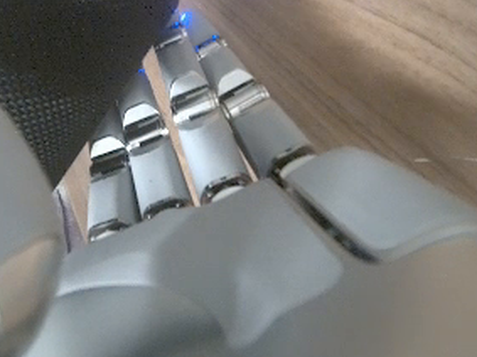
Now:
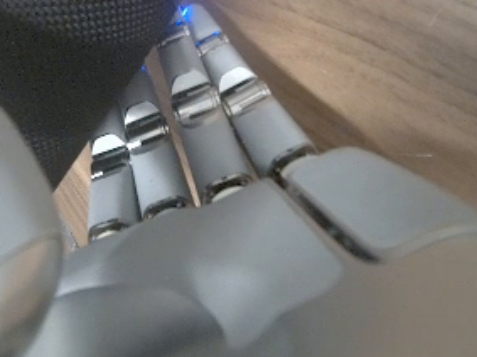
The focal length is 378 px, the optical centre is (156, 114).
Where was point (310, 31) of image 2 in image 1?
[366, 23]
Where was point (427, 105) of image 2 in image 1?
out of view
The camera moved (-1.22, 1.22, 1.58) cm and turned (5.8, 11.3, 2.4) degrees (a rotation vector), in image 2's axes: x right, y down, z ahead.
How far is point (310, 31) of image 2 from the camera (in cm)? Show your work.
In image 1: (366, 23)
Lens distortion: small, but non-square pixels can throw off triangulation
Depth ≈ 17.0 cm
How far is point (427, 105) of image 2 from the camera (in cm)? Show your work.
In image 1: out of view, so can't triangulate
Depth ≈ 14.0 cm
